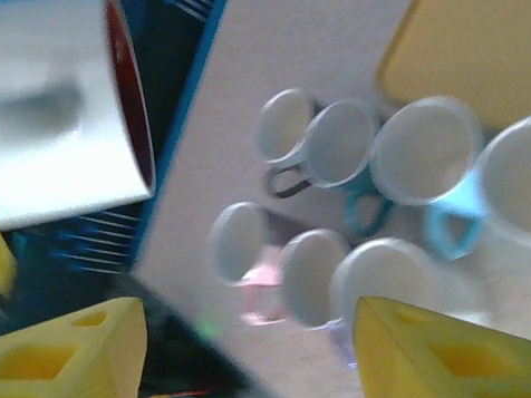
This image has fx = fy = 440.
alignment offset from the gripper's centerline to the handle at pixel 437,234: Right by 14 centimetres and down by 12 centimetres
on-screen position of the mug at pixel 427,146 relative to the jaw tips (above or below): Above
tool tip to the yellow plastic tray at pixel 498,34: 43 centimetres
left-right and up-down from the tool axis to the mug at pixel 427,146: Right by 16 centimetres and down by 9 centimetres
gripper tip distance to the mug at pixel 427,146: 32 centimetres
